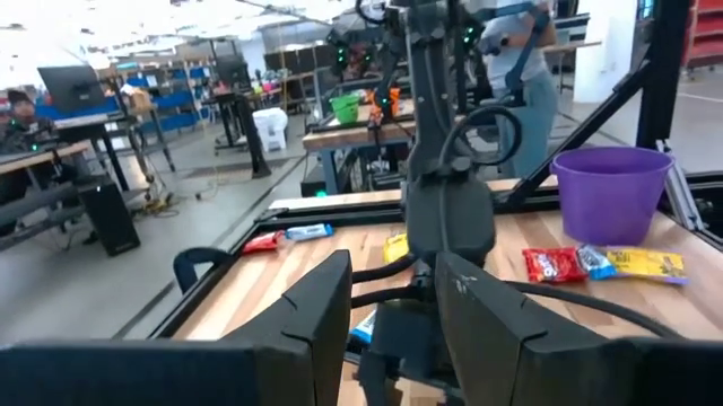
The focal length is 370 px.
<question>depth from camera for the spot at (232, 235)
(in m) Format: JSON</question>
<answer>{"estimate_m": 3.015}</answer>
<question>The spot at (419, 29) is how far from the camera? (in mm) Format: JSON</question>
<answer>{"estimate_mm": 356}</answer>
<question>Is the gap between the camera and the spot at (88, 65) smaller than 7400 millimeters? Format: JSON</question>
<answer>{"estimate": true}</answer>
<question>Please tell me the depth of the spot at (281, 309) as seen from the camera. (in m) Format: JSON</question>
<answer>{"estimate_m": 0.068}</answer>
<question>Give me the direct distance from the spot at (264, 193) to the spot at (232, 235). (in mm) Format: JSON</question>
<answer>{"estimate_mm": 968}</answer>
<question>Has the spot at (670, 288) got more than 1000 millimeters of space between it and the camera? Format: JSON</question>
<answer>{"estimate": false}</answer>
